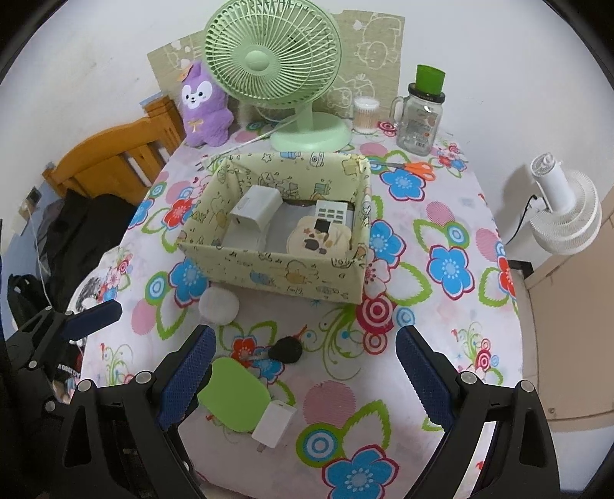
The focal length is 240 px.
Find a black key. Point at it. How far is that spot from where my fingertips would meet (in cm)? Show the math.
Where the fingertips would meet: pixel (307, 327), depth ≈ 12.9 cm
Black key: pixel (286, 350), depth ≈ 25.5 cm
Forward = object depth − fingertip depth = 25.5 − 12.9 = 12.6 cm
Right of the fingertips ≈ -2.2 cm
Down from the fingertips ≈ 6.3 cm
Straight-line distance = √(forward² + right² + down²) = √(12.6² + (-2.2)² + 6.3²) = 14.3 cm
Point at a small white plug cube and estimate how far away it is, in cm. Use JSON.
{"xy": [273, 422], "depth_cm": 19.1}
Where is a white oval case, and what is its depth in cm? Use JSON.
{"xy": [219, 305], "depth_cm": 27.5}
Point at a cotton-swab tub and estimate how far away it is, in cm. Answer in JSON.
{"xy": [367, 115], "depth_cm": 41.0}
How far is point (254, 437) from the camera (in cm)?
18.3
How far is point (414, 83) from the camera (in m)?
0.309
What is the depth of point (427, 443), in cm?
18.5
